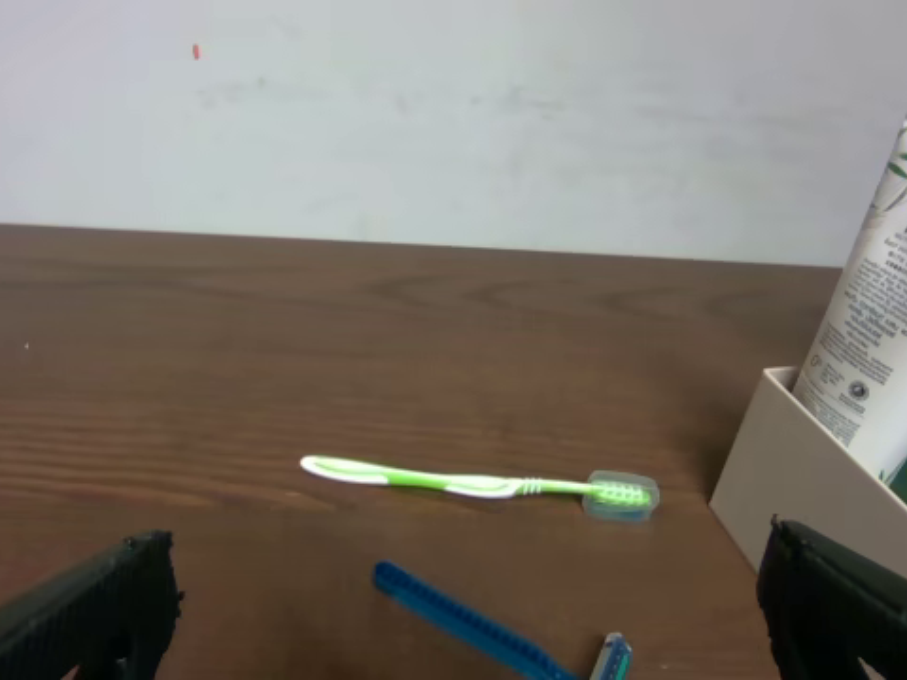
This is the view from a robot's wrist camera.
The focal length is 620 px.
1. To bring the green toothbrush located at x=622, y=493 within the gripper's grasp, should the gripper travel toward the camera image's right side?
[a] yes
[b] no
a
2. If a spotlight crossed the photo starting at the left edge, would it light the green toothbrush located at x=622, y=493 before or after lighting the centre?
[a] before
[b] after
b
